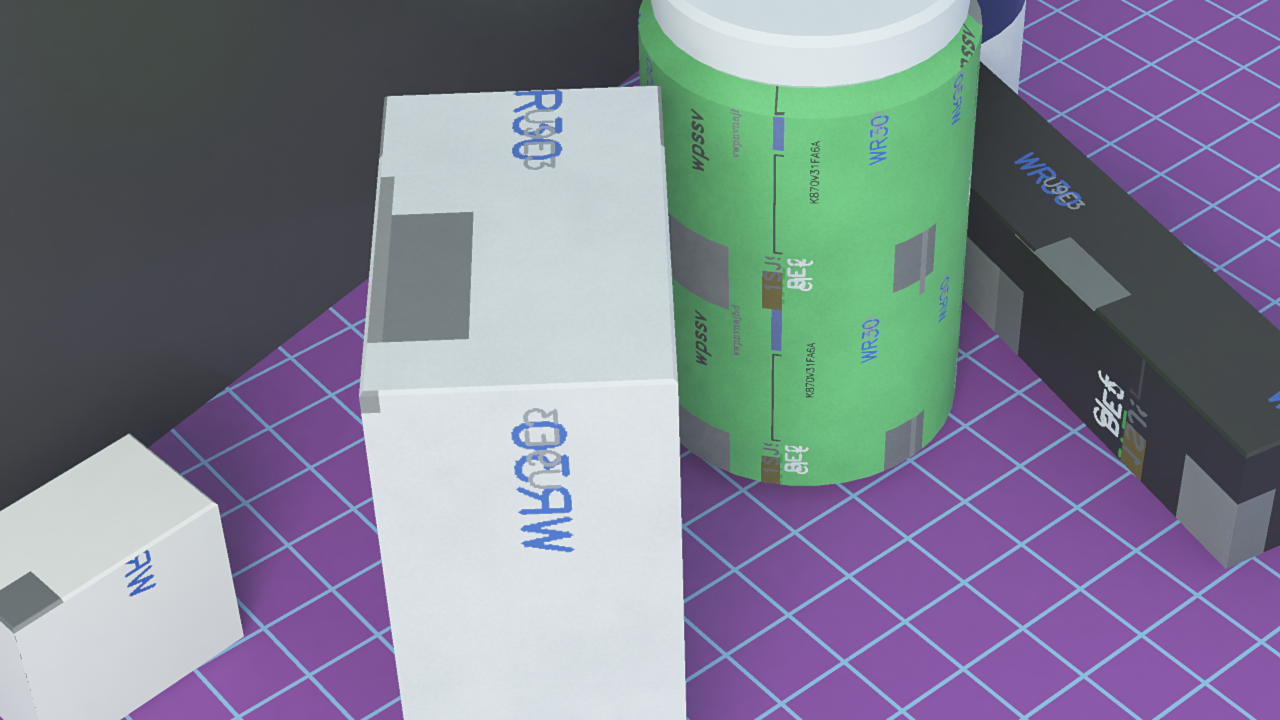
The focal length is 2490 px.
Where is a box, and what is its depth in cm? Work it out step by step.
Location: (526, 406)
Endpoints: (361, 413), (677, 402)
Size in the image = √((677 − 361)² + (413 − 402)²) = 316 px
Actual size ≈ 6.3 cm
Depth = focal length × actual size / size in the image = 2490 × 6.3 / 316 = 49.6 cm
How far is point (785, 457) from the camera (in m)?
0.674
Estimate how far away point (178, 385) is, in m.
0.708
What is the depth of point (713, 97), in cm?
60.6
